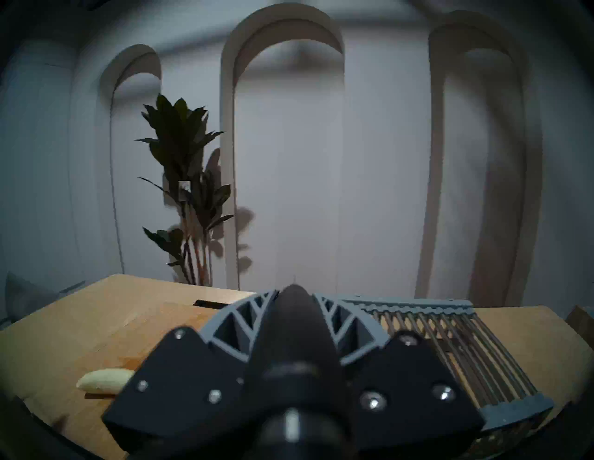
Let me check the distance from point (315,93) to point (346,98). (Unit: metres) A rough figure will do.
0.3
I need to know which of point (346,98) and point (95,350) is farther from the camera.
point (346,98)
Please tell me the depth of point (265,90) as seen from the camera. (Unit: metres) A rough figure will do.
1.5
